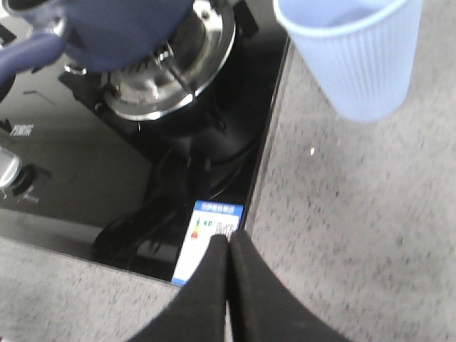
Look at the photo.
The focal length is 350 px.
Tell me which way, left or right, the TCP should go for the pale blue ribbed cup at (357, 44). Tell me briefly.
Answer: Right, judging by the image.
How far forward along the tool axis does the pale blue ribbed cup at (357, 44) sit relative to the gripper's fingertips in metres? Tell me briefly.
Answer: 0.098 metres or so.
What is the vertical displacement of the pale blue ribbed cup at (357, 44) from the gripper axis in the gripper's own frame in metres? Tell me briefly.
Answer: 0.065 metres up.
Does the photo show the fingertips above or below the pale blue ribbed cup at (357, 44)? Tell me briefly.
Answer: In the photo, the fingertips are below the pale blue ribbed cup at (357, 44).
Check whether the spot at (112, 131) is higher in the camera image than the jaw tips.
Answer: Yes.
